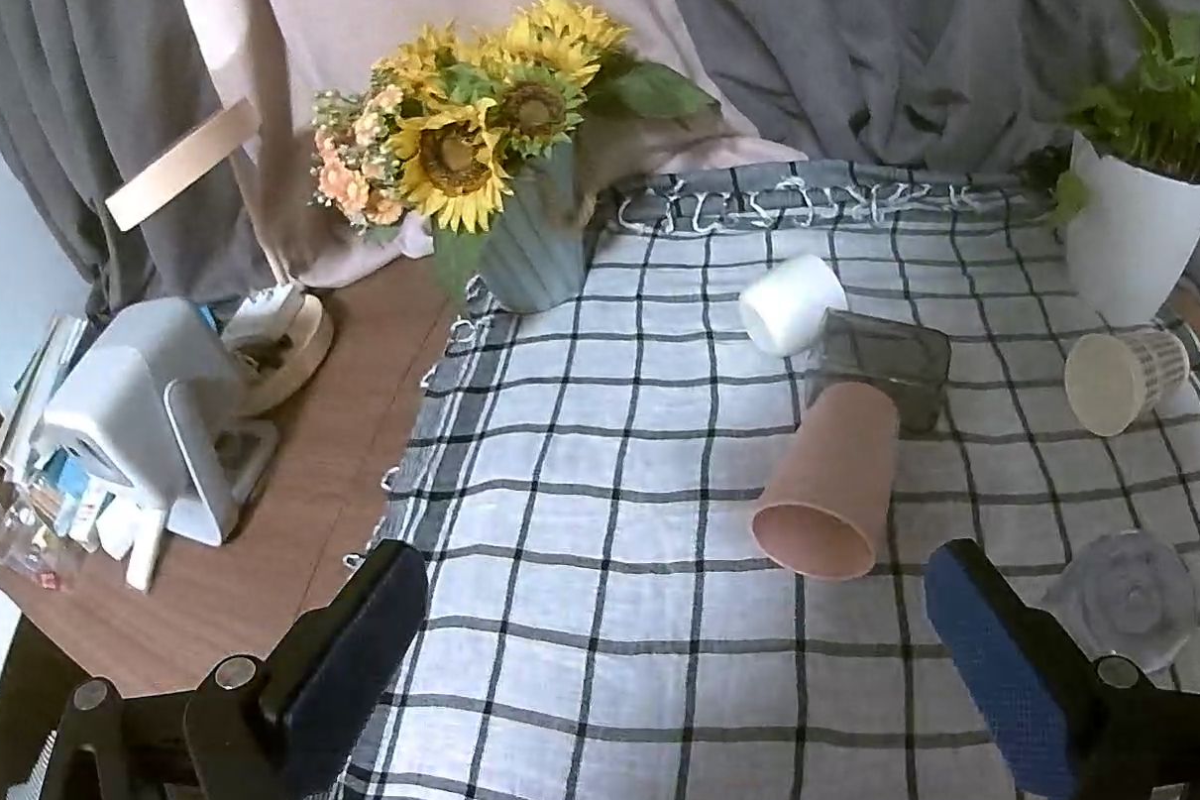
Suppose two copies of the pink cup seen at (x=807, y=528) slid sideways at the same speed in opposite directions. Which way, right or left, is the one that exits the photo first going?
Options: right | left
right

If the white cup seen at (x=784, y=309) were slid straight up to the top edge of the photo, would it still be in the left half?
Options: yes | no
no

